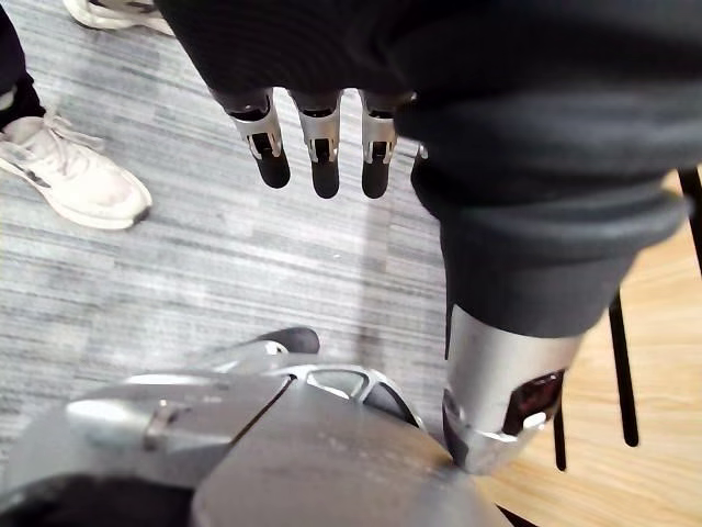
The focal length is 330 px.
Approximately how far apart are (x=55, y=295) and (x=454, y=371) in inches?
25.88

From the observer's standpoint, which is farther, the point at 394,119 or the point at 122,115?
the point at 122,115

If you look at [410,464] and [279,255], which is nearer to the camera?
[410,464]

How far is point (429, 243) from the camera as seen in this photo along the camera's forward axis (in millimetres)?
808

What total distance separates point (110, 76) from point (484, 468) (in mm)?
814

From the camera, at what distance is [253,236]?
64.3cm

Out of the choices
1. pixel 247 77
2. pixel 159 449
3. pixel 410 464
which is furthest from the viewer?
pixel 159 449

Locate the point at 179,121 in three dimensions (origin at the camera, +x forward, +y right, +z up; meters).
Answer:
(0.630, -0.343, 0.289)

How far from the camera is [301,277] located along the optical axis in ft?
2.17

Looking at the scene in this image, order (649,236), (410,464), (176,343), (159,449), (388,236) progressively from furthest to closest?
(388,236), (176,343), (159,449), (410,464), (649,236)

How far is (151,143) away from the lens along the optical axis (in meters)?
0.60

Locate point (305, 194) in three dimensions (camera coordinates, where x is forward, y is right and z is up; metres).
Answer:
(0.704, -0.116, 0.167)

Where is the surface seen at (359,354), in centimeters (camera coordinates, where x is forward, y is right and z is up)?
(67.5, -0.2, -16.4)

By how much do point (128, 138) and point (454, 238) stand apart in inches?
28.25

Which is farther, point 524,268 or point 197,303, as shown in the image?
point 197,303

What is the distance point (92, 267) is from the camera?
53.9cm

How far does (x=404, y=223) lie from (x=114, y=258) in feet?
1.88

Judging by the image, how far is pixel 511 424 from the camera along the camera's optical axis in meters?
0.08

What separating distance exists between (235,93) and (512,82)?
0.08 meters

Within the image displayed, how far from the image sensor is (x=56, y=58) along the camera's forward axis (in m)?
0.57

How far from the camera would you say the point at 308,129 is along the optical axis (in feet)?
0.51

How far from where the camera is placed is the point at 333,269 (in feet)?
2.27

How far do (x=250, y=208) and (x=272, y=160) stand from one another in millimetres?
521
